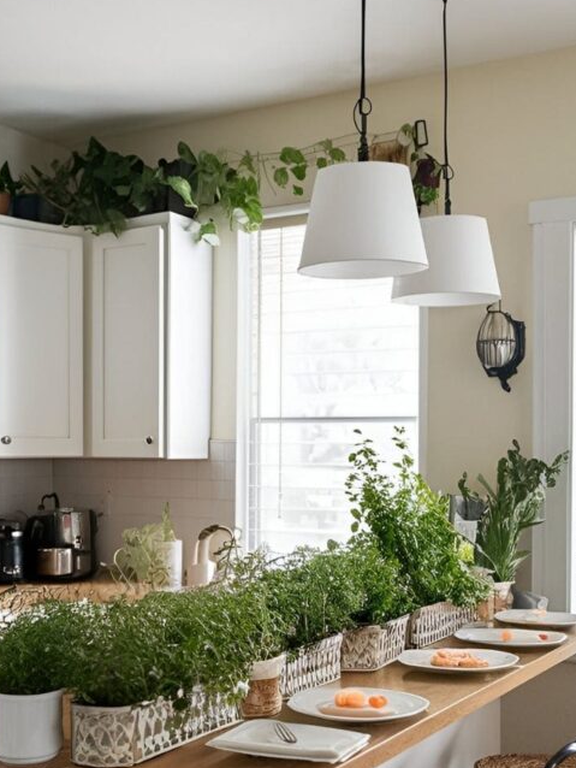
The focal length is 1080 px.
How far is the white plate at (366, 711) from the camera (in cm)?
210.4
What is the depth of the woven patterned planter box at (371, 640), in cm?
248.6
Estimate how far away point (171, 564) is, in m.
4.152
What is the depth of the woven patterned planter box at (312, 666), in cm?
229.7
